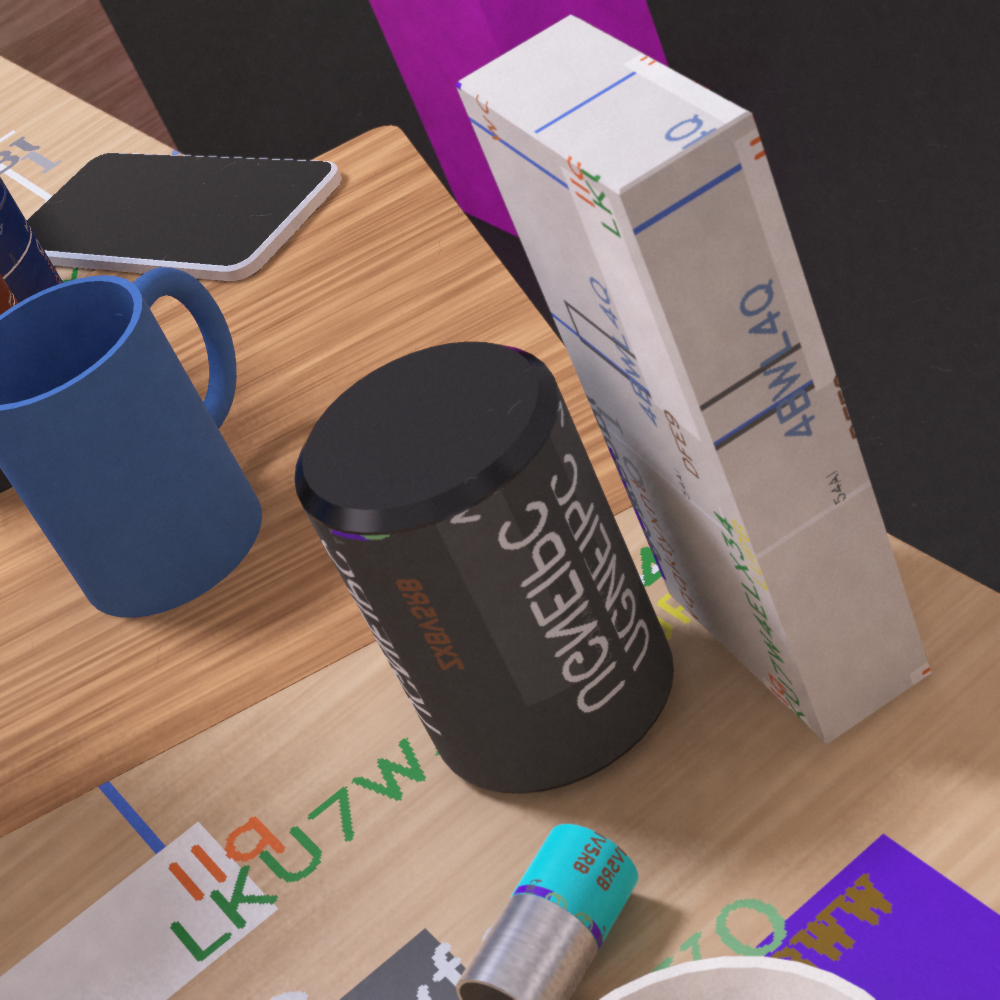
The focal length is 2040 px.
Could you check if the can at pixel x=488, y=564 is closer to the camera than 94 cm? Yes
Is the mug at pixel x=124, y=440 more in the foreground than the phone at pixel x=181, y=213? Yes
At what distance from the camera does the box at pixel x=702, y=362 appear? 47.1 cm
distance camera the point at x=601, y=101 47.2 cm
